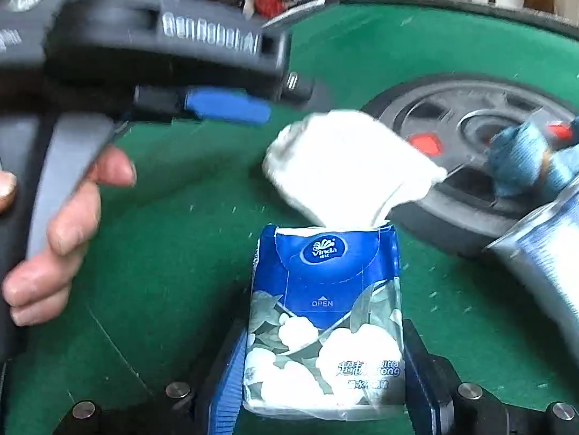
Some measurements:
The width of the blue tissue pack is 4.9 cm.
